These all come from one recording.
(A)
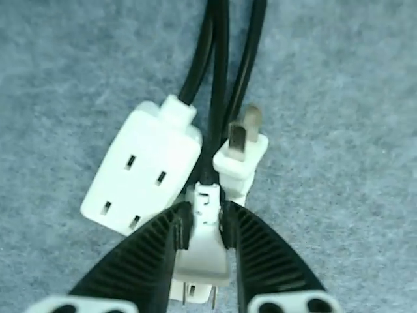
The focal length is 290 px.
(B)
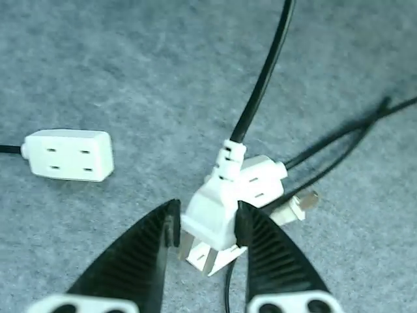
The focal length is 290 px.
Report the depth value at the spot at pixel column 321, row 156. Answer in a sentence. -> In this image, the depth of the spot at pixel column 321, row 156 is roughly 22.2 cm.
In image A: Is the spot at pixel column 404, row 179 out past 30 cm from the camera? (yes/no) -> no
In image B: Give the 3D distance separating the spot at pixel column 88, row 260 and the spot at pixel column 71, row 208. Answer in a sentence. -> The spot at pixel column 71, row 208 lies at a distance from the spot at pixel column 88, row 260 of about 4.7 cm.
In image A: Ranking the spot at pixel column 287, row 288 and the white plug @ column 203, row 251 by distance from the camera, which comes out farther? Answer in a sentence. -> Depth comparison of the spot at pixel column 287, row 288 and the white plug @ column 203, row 251: the farther is the white plug @ column 203, row 251.
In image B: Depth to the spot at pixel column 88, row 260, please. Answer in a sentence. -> The scene depth at the spot at pixel column 88, row 260 is 24.0 cm.
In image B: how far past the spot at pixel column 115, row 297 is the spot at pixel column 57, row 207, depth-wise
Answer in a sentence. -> The depth gap between the spot at pixel column 115, row 297 and the farther spot at pixel column 57, row 207 is 14.9 cm.
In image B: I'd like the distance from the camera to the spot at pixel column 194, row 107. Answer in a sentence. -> By my estimate, the spot at pixel column 194, row 107 is 20.7 cm from the camera.
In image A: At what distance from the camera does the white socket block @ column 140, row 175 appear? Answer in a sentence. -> The scene depth at the white socket block @ column 140, row 175 is 11.0 cm.
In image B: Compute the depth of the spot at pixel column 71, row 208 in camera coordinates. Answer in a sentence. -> Seen from the camera, the spot at pixel column 71, row 208 lies at a depth of 22.5 cm.
